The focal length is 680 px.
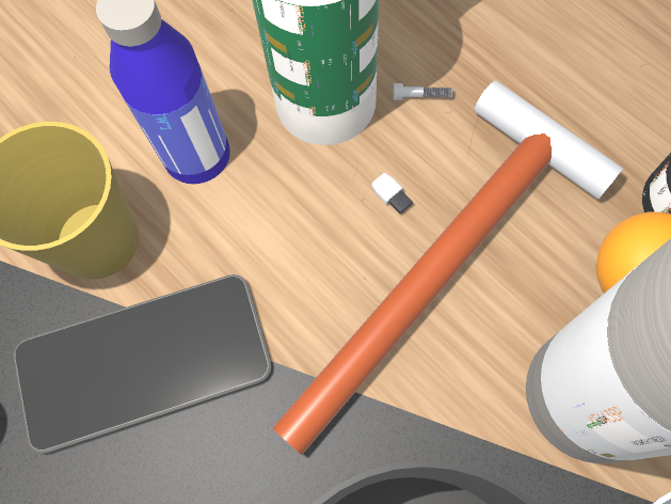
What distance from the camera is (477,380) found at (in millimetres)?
440

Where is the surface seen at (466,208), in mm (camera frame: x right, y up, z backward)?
(89, 29, -459)

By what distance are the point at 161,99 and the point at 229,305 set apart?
0.140 meters

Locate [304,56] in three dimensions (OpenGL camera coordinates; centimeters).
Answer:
(-1.8, 11.6, -40.4)

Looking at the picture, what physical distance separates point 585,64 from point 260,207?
27.3cm

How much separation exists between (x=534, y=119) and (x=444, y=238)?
11.1 cm

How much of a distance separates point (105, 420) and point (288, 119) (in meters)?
0.237

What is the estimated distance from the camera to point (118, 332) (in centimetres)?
45.1

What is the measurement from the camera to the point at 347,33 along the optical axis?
0.391 metres

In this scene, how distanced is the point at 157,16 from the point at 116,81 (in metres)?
0.052

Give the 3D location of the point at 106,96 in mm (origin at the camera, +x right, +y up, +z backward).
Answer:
(-174, 118, -524)

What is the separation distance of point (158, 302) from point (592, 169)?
309 mm

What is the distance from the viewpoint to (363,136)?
0.505 m

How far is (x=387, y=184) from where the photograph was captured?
0.480 m

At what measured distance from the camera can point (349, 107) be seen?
0.463m

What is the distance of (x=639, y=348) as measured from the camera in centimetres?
25.9

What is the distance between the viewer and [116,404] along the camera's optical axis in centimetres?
43.5

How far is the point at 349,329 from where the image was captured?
1.493 ft
